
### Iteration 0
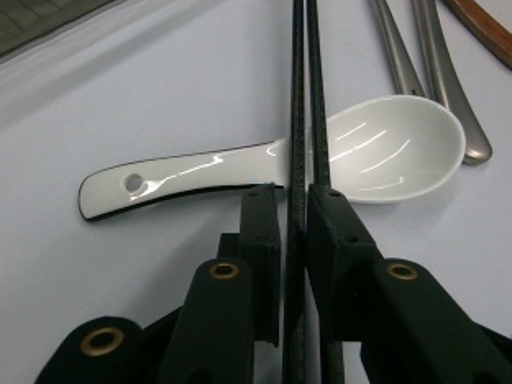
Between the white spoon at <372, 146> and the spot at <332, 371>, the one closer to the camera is the spot at <332, 371>.

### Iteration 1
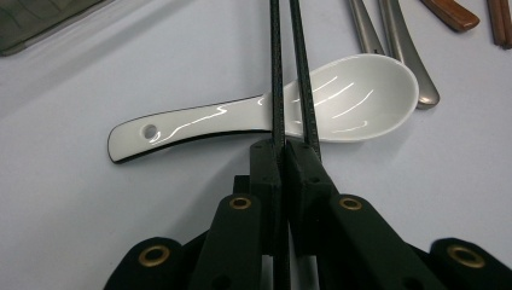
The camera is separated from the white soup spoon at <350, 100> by 0.12 metres.

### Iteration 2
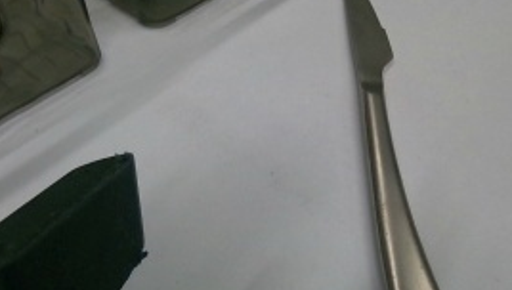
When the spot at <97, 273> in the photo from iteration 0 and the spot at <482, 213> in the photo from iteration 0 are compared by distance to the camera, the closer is the spot at <97, 273> in the photo from iteration 0.

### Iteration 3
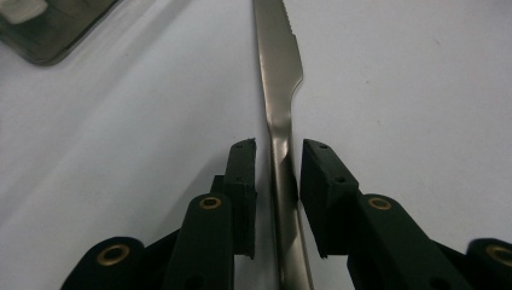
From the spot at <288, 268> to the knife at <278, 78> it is 0.08 metres.
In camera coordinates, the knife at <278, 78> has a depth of 0.13 metres.
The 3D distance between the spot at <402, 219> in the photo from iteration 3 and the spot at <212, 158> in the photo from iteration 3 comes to 0.08 metres.
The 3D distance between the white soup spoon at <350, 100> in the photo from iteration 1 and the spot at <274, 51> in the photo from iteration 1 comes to 0.04 metres.
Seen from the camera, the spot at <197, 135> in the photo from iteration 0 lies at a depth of 0.14 metres.
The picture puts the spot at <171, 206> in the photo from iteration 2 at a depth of 0.15 metres.
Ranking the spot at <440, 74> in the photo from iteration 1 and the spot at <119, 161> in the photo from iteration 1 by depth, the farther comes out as the spot at <440, 74> in the photo from iteration 1.
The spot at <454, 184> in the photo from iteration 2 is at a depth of 0.16 metres.
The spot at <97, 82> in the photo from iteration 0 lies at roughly 0.15 metres from the camera.
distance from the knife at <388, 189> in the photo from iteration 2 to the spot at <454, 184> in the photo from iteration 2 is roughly 0.03 metres
